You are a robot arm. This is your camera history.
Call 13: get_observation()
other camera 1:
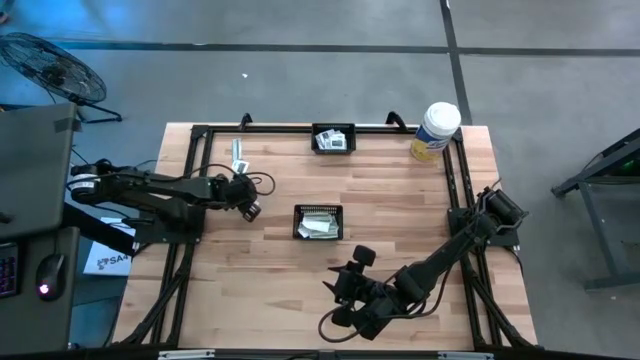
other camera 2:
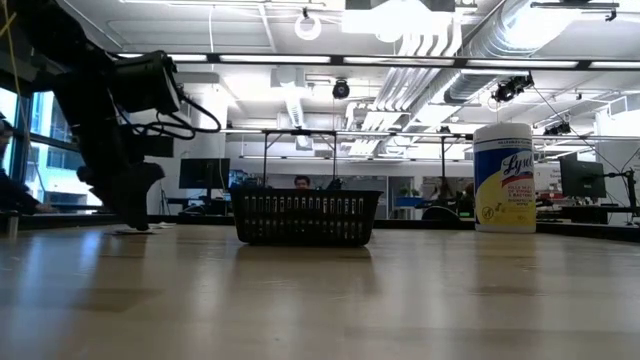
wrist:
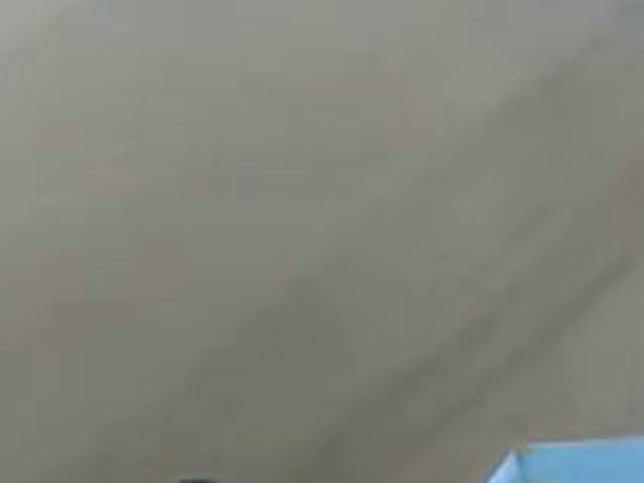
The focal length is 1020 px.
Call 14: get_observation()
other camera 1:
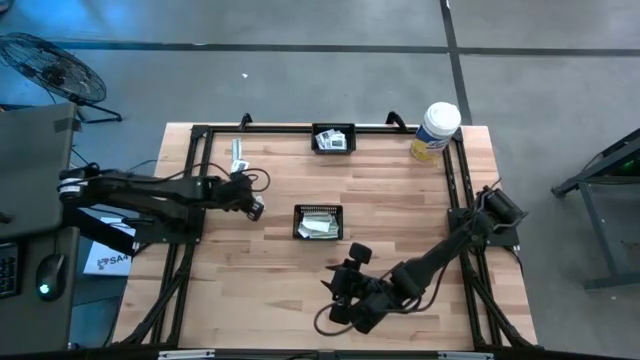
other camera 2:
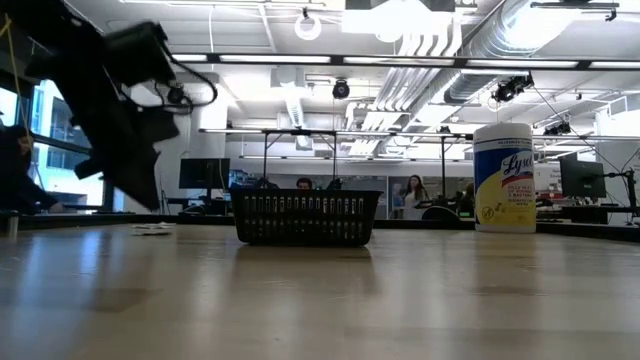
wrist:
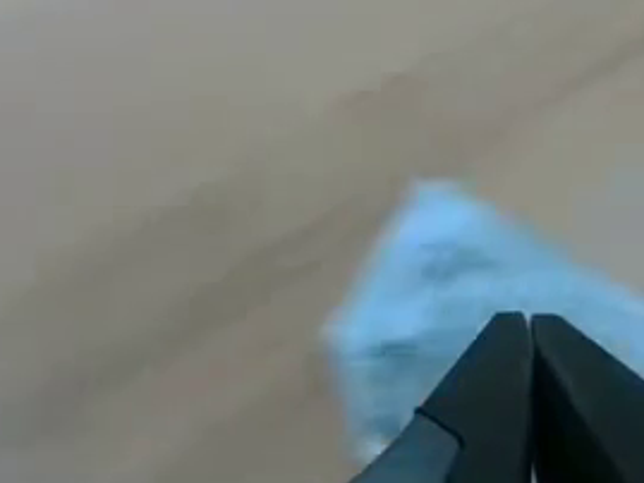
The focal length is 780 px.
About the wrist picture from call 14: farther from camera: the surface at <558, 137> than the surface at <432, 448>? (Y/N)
Y

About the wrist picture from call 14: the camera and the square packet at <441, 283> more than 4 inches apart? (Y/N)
Y

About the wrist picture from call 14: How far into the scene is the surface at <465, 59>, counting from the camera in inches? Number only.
5.3

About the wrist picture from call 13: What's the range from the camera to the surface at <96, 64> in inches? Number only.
5.2

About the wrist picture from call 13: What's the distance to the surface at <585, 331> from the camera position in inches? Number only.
4.5

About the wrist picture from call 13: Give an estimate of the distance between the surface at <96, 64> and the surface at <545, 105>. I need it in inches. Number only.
2.2

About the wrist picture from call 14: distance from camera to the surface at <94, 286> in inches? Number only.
5.1

